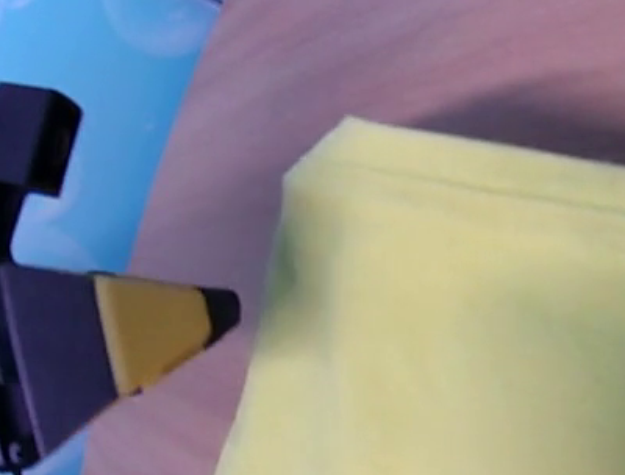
Please compute the straight-line distance between the spot at pixel 357,194 and the spot at pixel 419,203. Report lengths in mm. Number only.
=> 43
Please compute the straight-line distance between the spot at pixel 260,78 and the spot at pixel 83,372. Report lengths in mm. Number only.
=> 365
Please compute the straight-line distance between the spot at pixel 141,258 and the spot at pixel 467,352. Report lengths in mm. Number only.
=> 459
quick q: the spot at pixel 141,258 farther from cam than the spot at pixel 419,203? True or false?
=> True
What's the range from the camera to the spot at pixel 467,352? Report lengths in mm. Number only.
=> 221
